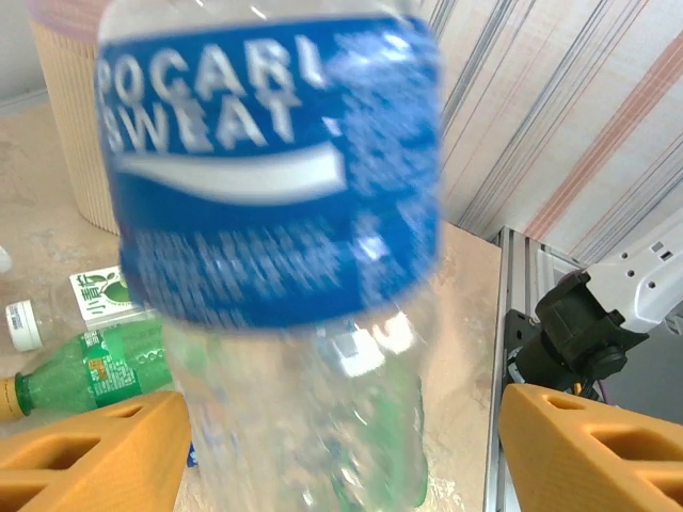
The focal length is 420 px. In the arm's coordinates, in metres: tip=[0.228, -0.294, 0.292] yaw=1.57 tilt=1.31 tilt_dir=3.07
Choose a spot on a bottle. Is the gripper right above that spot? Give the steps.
Bottle: pixel (268, 213)
Where the gripper would land: (340, 405)
Gap right in the picture ≈ -0.025 m
Gap up in the picture ≈ 0.000 m
Picture right, in the arm's axes = (cos(yaw), sin(yaw)) = (cos(1.57), sin(1.57)) = (0.001, 1.000)
Picture up, in the arm's axes = (-sin(yaw), cos(yaw)) = (-1.000, 0.001)
Move = gap right × picture right + gap up × picture up = -0.025 × (0.001, 1.000) + 0.000 × (-1.000, 0.001) = (0.000, -0.025) m
Goal = tip + move = (0.228, -0.294) + (0.000, -0.025) = (0.228, -0.319) m
Length of the move = √(0.000² + (-0.025)²) = 0.025 m
Lined up (within 0.02 m)? 0.025 ≥ 0.02, so no
